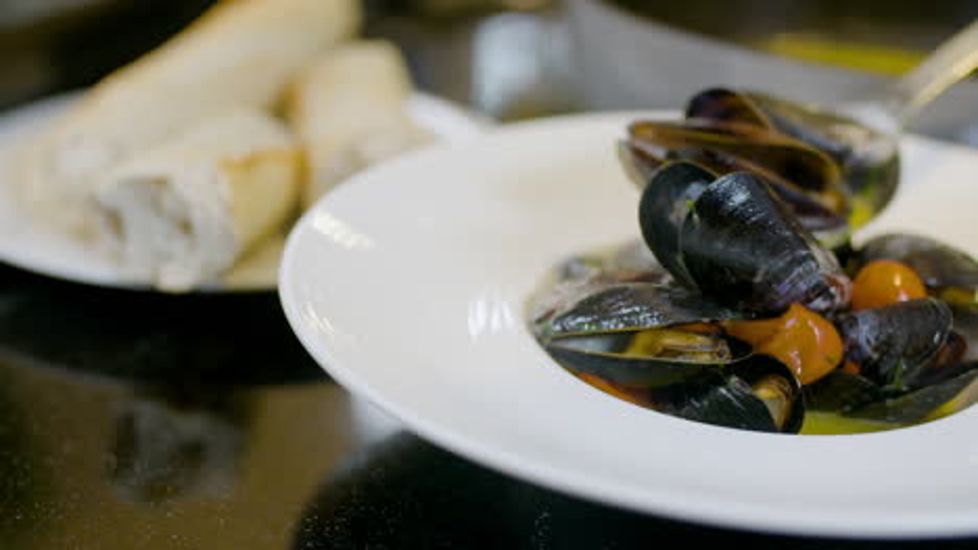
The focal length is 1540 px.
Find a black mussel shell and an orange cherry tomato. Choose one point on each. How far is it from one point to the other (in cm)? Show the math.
Black mussel shell: at (621, 321), depth ≈ 40.7 cm
Orange cherry tomato: at (795, 341), depth ≈ 41.2 cm
Difference in the image plane ≈ 4.7 cm
Depth difference = 41.2 − 40.7 = 0.5 cm
Total distance = √(difference in the image plane² + depth difference²) = √(4.7² + 0.5²) = 4.7 cm
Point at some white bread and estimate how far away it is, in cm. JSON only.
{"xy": [199, 199], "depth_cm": 49.8}
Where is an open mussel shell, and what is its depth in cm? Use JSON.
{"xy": [747, 153], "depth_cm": 44.9}
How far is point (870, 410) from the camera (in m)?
0.413
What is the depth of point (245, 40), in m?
0.630
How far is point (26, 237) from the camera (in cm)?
51.9
